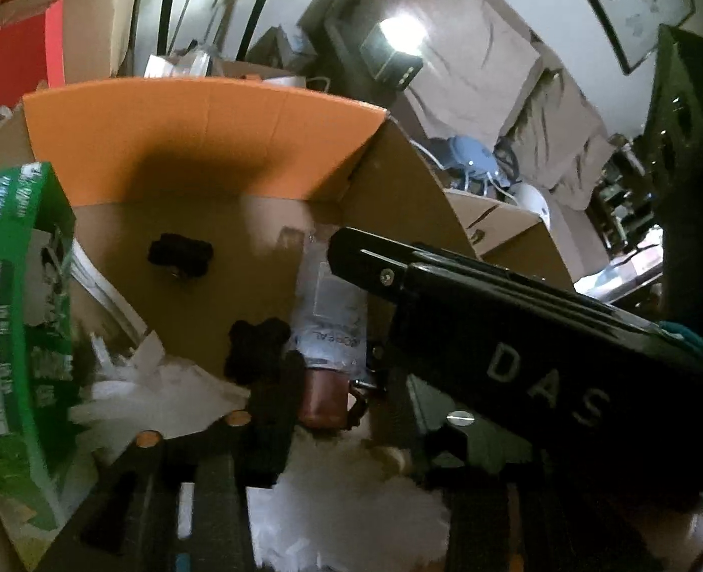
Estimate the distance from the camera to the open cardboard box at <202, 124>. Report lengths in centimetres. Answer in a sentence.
Measured from the camera, the open cardboard box at <202, 124> is 14.6 centimeters away.
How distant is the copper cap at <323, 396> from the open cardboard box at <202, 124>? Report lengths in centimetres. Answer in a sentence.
From the open cardboard box at <202, 124> to the copper cap at <323, 396> it is 16.3 centimeters.
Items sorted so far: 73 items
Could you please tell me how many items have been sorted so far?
So far, 73 items have been sorted.
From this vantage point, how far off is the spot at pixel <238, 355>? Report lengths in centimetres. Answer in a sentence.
The range from the camera to the spot at pixel <238, 355> is 15.2 centimeters.
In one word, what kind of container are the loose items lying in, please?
Box
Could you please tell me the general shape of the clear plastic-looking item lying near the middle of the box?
It is long and roughly cylindrical.
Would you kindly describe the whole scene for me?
A dark gripper reaches into an open cardboard box holding crumpled white material, a clear plastic-looking item, a reddish-brown piece and some black knob-like objects. A green package stands at the left, and a black part marked "DAS" crosses the right side. Behind the box is a cluttered room with a bright light and draped, beige fabric.
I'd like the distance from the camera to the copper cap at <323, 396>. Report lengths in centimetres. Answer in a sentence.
From where the picture was taken, the copper cap at <323, 396> is about 14.8 centimeters away.
